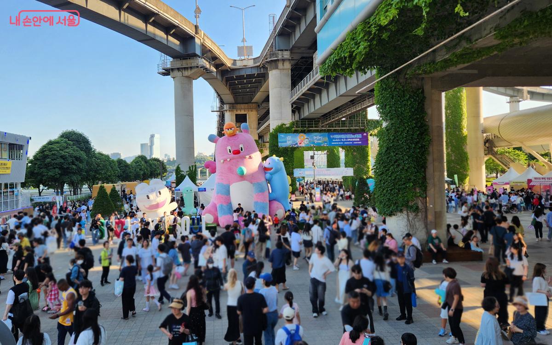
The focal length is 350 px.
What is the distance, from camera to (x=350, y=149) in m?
35.7

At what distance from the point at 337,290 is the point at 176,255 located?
252 cm

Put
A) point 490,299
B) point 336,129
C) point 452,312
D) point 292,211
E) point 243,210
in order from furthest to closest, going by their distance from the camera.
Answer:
point 336,129 → point 243,210 → point 292,211 → point 452,312 → point 490,299

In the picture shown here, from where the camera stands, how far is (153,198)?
15992 mm

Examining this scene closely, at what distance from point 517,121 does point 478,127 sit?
5.57 metres

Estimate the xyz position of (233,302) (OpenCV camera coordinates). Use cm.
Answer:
(-62, 191, 512)

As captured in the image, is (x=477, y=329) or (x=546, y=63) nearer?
(x=477, y=329)

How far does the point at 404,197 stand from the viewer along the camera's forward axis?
373 inches

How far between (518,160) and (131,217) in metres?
29.2

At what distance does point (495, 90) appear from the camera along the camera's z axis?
43031mm

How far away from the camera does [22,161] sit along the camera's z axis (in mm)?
3760

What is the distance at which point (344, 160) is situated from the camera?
129 ft

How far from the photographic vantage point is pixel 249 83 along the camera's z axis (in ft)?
168

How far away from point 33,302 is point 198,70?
31735 millimetres

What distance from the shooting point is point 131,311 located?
247 inches

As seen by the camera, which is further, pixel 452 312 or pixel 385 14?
pixel 385 14

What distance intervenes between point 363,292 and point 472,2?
434 cm

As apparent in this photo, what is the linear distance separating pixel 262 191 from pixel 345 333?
1241 centimetres

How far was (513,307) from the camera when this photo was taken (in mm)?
3705

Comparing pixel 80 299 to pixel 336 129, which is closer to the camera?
pixel 80 299

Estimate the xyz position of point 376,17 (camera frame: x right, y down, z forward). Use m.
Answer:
(1.71, -2.64, 5.94)

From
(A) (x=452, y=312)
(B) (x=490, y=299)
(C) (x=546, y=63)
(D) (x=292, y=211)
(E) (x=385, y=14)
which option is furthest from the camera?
(D) (x=292, y=211)

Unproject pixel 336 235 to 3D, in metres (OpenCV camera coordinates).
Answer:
(0.81, 0.86, 4.73)
